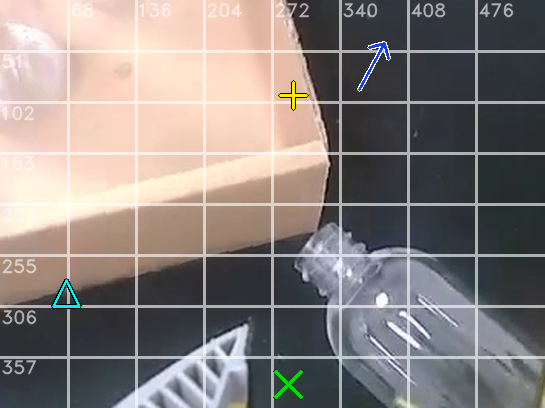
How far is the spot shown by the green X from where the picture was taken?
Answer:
About 216 mm.
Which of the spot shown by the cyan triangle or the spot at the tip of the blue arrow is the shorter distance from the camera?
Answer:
The spot shown by the cyan triangle.
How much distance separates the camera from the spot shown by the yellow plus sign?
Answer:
About 215 mm.
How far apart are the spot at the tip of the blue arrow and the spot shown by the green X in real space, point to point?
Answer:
About 133 mm.
